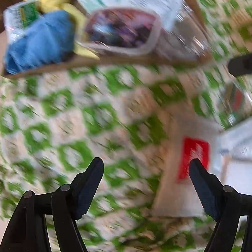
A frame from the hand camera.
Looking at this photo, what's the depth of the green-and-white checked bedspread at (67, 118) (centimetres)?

Around 17.0 cm.

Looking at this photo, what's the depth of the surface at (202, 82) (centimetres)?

Around 18.4 cm.

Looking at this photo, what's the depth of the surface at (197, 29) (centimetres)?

Around 15.7 cm.

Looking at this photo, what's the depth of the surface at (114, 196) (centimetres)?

Around 17.0 cm.

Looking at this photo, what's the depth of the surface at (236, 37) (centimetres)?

Around 17.0 cm.

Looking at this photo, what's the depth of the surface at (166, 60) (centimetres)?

Around 18.5 cm.

